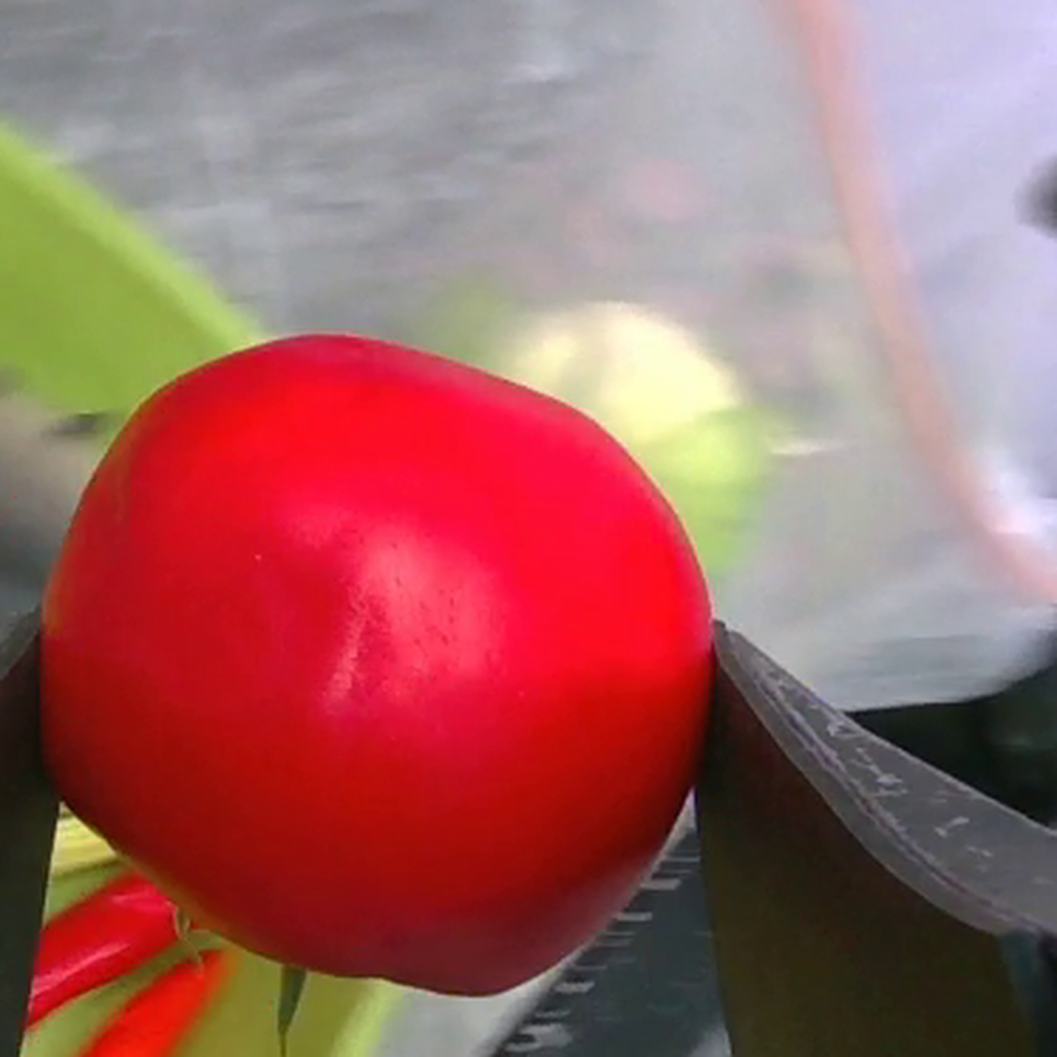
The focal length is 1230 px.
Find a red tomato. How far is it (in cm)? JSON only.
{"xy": [375, 667], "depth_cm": 11.0}
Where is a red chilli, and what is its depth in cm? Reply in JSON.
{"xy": [134, 1049], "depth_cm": 34.0}
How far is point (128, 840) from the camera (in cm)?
11.8
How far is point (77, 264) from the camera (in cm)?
36.0
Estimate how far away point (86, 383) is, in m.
0.391
